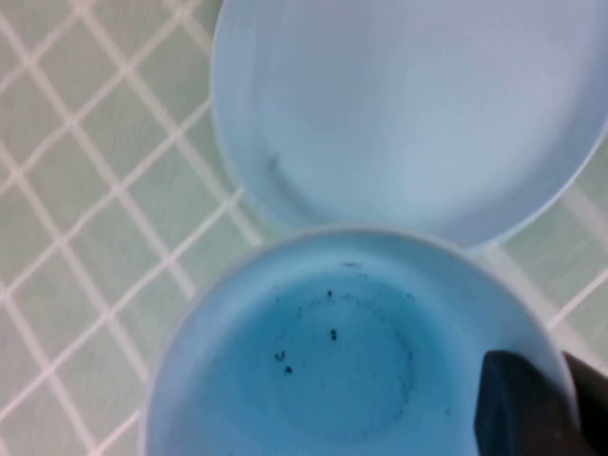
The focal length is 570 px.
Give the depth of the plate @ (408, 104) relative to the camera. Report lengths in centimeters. 29.2 centimeters
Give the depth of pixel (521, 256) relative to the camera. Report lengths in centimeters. 27.5 centimeters
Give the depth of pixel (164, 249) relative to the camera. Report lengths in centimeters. 30.7 centimeters
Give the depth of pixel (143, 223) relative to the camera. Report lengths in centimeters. 31.1 centimeters
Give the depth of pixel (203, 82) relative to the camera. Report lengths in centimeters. 31.9 centimeters
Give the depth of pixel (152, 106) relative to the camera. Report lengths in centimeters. 32.1 centimeters
